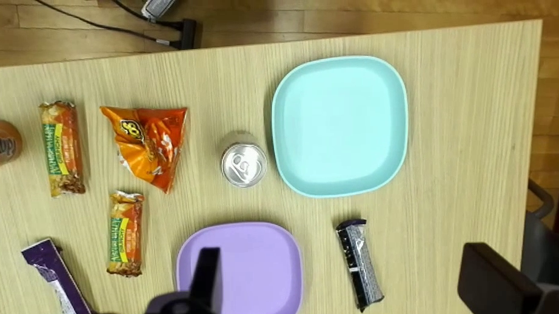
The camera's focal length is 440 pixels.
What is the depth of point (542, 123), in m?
1.424
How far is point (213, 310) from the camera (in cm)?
13.1
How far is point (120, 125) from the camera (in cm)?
53.5
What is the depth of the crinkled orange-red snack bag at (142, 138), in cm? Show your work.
Real size ~ 9.1 cm
Opposite edges: (141, 179), (143, 108)
Apparent size = sqrt((143 - 141)**2 + (179 - 108)**2) = 71 px
Distance from the camera = focal length * real size / apparent size = 440 * 9.1 / 71 = 56.4 cm
